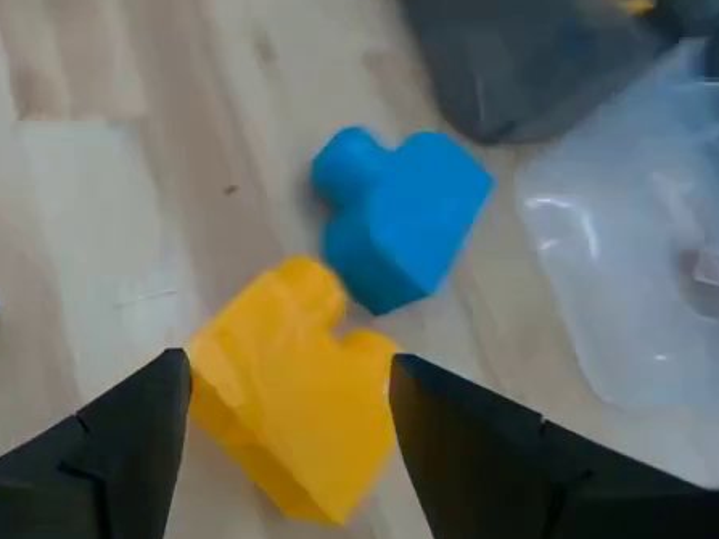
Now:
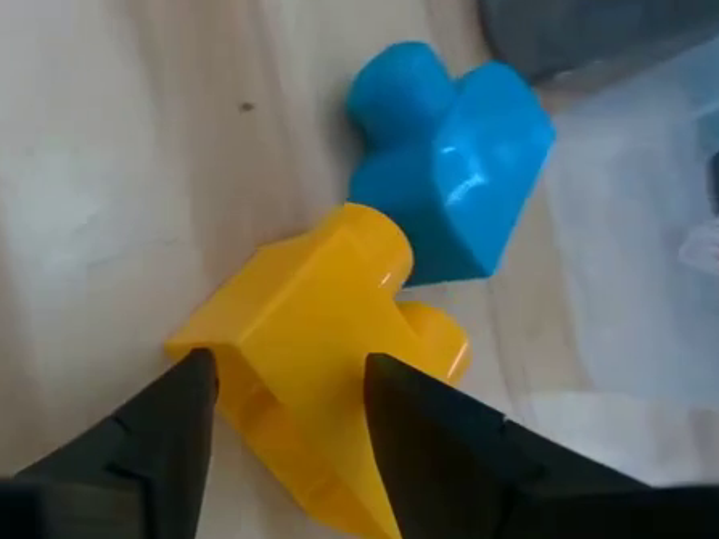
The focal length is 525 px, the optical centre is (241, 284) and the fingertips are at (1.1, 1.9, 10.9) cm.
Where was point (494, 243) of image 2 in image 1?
[433, 271]
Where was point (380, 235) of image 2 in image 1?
[313, 280]
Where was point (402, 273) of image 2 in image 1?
[337, 308]
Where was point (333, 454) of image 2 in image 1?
[283, 453]
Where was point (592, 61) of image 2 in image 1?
[539, 114]
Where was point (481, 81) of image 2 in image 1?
[412, 148]
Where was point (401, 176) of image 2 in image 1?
[352, 229]
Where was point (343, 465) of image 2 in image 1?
[291, 461]
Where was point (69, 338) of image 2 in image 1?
[103, 361]
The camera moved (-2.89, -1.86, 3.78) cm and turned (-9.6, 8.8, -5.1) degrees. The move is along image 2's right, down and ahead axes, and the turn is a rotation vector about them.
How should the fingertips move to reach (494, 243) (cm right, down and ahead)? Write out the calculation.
Same point in image 1: (433, 271)
Lens distortion: small
With the camera's turn undone = (433, 271) rotated by (9.6, -8.8, 5.1) degrees = (352, 198)
Shift in x = 352 - 494 = -142 px
Pixels from centre = 352 - 241 = 111 px
Depth = (focal length * move right - pixels from centre * move ahead) / shift = (525 * (-2.89) - 111 * 3.78) / (-142) = (-1517.25 - 419.58) / (-142) = -1936.83 / (-142) = 13.6 cm
Right of the camera = (x - centre x) * depth / focal length = (494 - 241) * 13.6 / 525 = 6.6 cm
Down from the camera = (y - centre y) * depth / focal length = (243 - 284) * 13.6 / 525 = -1.1 cm
Offset = (right, down, depth) - fingertips = (6.6, -1.1, 13.6) - (1.1, 1.9, 10.9) = (5.5, -3.0, 2.7) cm
Between the fingers? no
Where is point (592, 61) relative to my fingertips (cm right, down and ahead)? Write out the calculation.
Same point in image 1: (539, 114)
Lens distortion: small
With the camera's turn undone = (539, 114) rotated by (9.6, -8.8, 5.1) degrees = (472, 52)
Shift in x = 472 - 592 = -120 px
Pixels from centre = 472 - 241 = 231 px
Depth = (focal length * move right - pixels from centre * move ahead) / shift = (525 * (-2.89) - 231 * 3.78) / (-120) = (-1517.25 - 873.18) / (-120) = -2390.43 / (-120) = 19.9 cm
Right of the camera: about 13.5 cm
Down from the camera: about -8.5 cm
Offset = (right, down, depth) - fingertips = (13.5, -8.5, 19.9) - (1.1, 1.9, 10.9) = (12.4, -10.4, 9.0) cm
Between the fingers? no
